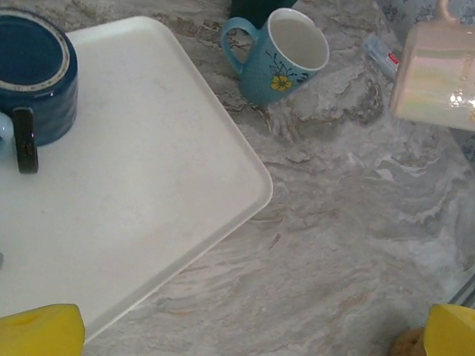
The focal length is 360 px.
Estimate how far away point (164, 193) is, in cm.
37.7
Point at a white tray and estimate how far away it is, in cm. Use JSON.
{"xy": [153, 176], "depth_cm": 37.7}
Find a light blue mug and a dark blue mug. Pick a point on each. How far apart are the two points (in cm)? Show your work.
Light blue mug: at (295, 32), depth: about 42.9 cm
Dark blue mug: at (13, 59), depth: about 26.6 cm
Difference in the image plane: about 25.0 cm
Depth difference = 42.9 - 26.6 = 16.3 cm
Total distance = sqrt(difference in the image plane^2 + depth difference^2) = sqrt(25.0^2 + 16.3^2) = 29.8 cm
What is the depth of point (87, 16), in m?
0.40
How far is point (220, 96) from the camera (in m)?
0.45
